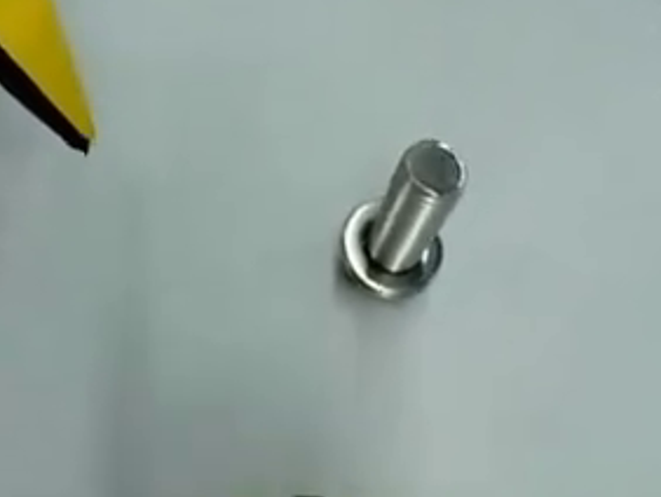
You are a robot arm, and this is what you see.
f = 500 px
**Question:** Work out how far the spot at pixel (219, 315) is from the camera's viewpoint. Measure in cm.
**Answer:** ~17.3 cm

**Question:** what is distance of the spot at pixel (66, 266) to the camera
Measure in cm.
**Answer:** ~17.4 cm

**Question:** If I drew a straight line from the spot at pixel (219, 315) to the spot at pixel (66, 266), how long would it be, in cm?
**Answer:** ~6.5 cm

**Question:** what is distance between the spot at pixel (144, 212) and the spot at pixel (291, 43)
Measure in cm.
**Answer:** ~11.2 cm

